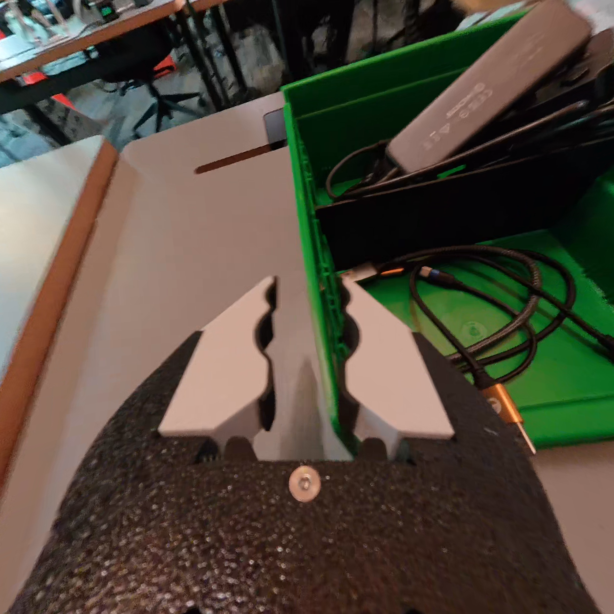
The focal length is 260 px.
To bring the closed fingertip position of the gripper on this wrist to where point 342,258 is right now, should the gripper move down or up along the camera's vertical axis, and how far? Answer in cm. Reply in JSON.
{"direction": "up", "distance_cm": 2.7}

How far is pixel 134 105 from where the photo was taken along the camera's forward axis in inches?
102.14

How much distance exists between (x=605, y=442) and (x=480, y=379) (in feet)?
0.315

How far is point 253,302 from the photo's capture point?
112 mm

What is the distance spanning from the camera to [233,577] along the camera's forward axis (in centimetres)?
3.9

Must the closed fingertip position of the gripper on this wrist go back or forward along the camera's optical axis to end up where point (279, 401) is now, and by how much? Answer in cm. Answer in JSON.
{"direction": "forward", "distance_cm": 4.9}

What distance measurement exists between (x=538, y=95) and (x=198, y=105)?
9.341 ft

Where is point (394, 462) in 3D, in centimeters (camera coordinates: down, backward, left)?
(4.1, -6.7, -2.3)

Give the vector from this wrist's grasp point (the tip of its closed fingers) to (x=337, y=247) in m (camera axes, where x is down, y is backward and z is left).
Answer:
(-0.034, -0.055, -0.024)

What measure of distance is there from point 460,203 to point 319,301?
0.137 meters

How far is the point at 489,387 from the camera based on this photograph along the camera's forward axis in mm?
119

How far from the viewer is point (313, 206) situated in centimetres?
18.8

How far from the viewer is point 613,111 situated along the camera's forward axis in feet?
0.428

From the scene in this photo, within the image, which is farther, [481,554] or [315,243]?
[315,243]

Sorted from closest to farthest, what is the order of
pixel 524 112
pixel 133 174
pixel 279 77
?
pixel 524 112
pixel 133 174
pixel 279 77

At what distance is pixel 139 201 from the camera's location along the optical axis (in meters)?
0.382

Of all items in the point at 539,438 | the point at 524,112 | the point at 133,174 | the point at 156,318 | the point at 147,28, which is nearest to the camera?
the point at 539,438

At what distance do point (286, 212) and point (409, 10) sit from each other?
1.968m

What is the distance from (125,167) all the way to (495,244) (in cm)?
55.3

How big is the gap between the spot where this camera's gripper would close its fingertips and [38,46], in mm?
1964

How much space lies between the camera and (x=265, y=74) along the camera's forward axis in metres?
2.258

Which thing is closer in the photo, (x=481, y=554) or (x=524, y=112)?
(x=481, y=554)

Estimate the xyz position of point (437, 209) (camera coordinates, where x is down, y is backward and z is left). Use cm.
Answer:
(-6.9, -18.4, -9.4)

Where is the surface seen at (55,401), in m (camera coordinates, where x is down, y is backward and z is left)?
(0.090, -0.245, 0.239)

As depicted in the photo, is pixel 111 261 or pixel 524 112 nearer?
pixel 524 112

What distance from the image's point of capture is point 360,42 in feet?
7.138
